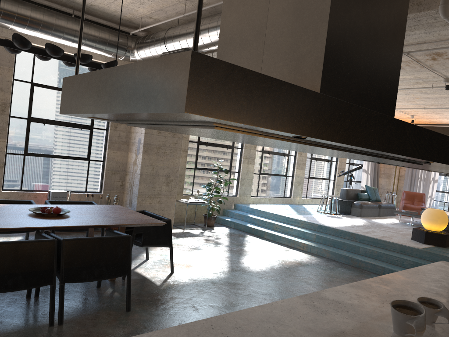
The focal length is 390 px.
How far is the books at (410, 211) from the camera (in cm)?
1002.1
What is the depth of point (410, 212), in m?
10.021
